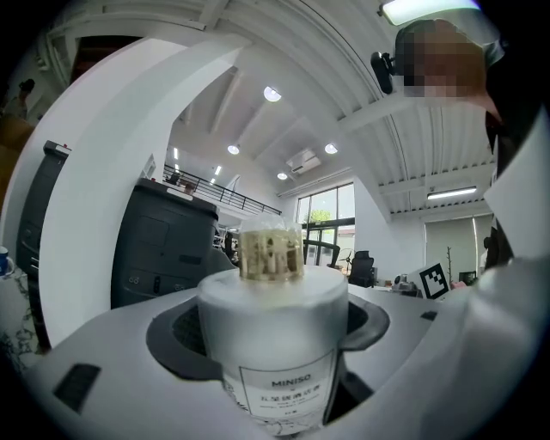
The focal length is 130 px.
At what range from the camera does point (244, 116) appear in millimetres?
3988

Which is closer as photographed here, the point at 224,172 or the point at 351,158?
the point at 351,158

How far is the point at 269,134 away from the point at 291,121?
1.075 meters

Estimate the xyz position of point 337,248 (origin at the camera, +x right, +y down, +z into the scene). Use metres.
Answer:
(0.541, 0.238, 1.036)

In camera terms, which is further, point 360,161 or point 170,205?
point 360,161

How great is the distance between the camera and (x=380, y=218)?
373.1cm

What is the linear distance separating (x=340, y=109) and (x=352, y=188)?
449.7cm

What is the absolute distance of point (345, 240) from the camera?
4790mm

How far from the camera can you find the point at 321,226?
224.87 inches

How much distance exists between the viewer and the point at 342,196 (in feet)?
17.410

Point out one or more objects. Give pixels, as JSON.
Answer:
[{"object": "bottle", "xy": [273, 344]}]

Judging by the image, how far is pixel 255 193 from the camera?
263.11 inches

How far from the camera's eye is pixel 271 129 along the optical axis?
14.398 ft

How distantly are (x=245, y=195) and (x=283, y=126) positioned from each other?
3.628m

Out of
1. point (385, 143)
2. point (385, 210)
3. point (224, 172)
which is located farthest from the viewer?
point (224, 172)

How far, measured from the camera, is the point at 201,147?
15.828 ft

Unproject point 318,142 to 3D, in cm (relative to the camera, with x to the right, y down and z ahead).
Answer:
(174.7, -310.8, 451.4)

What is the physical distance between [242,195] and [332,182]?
427.2 centimetres
